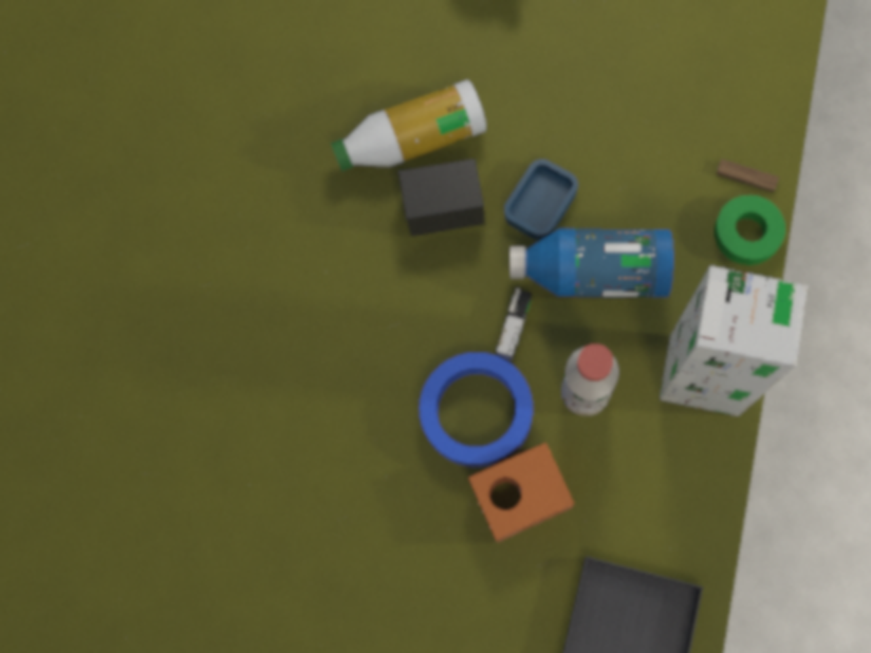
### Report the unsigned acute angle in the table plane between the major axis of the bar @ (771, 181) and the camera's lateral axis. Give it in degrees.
21 degrees

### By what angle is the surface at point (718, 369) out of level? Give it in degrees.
90 degrees

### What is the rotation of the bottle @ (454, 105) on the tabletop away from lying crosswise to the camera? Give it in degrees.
21 degrees

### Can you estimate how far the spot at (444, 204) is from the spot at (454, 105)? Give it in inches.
4 inches

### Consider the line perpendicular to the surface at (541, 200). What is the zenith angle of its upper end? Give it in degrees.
0 degrees

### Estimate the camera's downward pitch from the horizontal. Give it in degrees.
73 degrees

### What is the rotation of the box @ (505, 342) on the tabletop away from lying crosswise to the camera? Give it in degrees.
71 degrees

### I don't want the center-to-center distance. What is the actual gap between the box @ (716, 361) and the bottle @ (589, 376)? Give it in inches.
2 inches

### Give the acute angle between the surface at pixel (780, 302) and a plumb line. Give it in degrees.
90 degrees

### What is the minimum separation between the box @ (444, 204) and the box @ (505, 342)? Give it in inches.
3 inches

